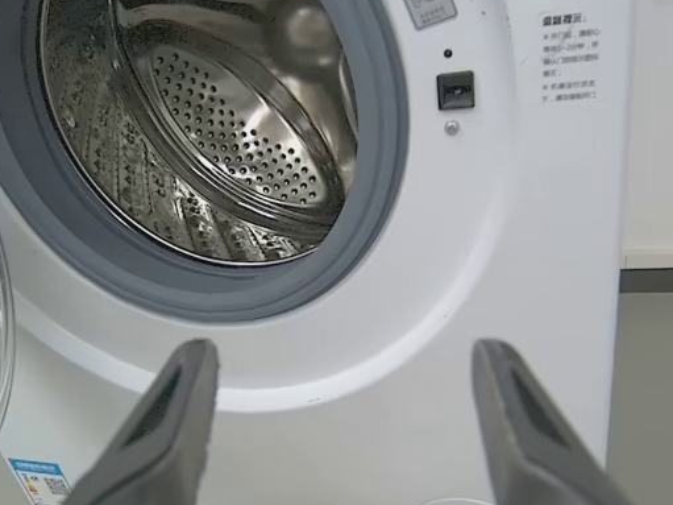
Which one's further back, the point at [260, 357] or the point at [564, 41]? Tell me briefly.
The point at [260, 357].
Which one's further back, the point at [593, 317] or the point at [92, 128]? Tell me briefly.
The point at [92, 128].
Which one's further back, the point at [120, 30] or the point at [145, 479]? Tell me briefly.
The point at [120, 30].
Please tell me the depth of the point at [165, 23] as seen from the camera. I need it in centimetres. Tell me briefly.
83.6 cm or so.
